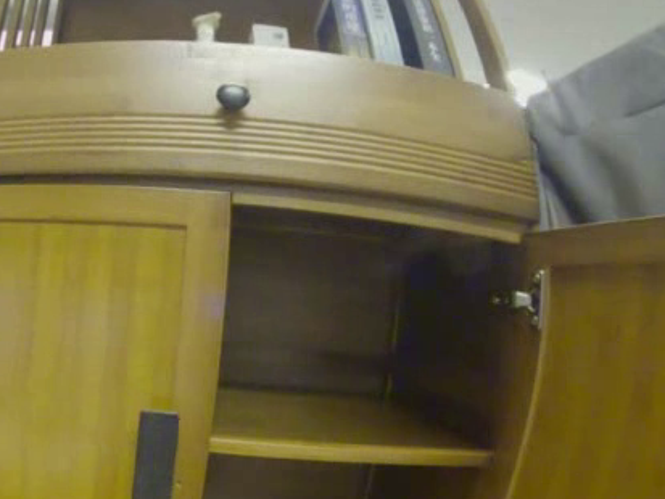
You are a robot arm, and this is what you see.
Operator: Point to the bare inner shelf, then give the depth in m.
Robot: (x=335, y=427), 0.522 metres
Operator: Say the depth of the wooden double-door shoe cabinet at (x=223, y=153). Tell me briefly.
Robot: The wooden double-door shoe cabinet at (x=223, y=153) sits about 0.426 metres away.
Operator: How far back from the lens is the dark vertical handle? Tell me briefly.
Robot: Around 0.369 metres.
